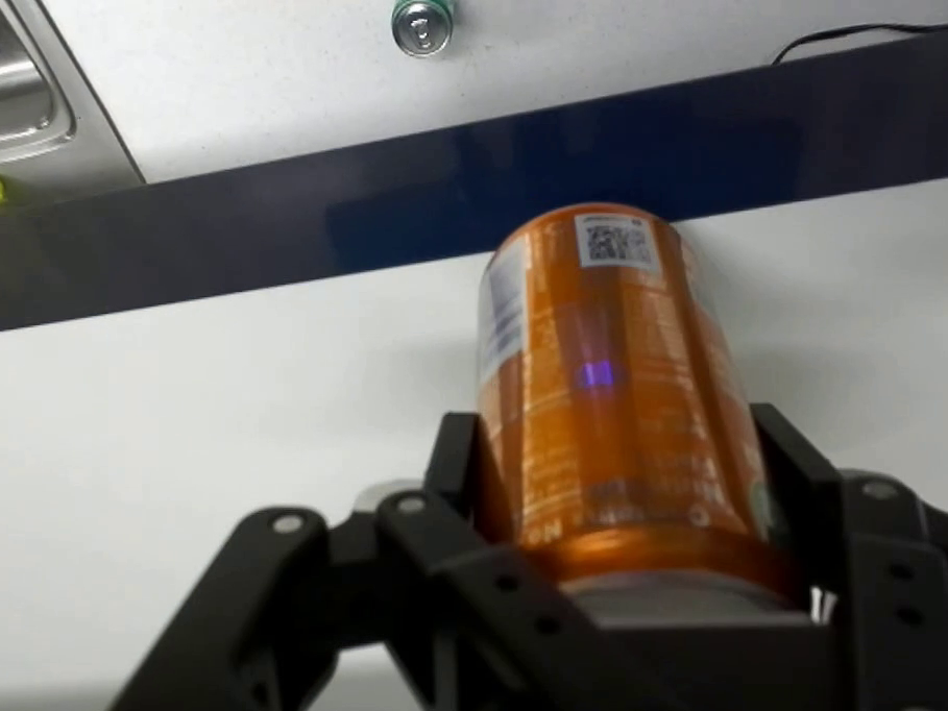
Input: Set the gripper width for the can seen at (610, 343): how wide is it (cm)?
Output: 5.2 cm
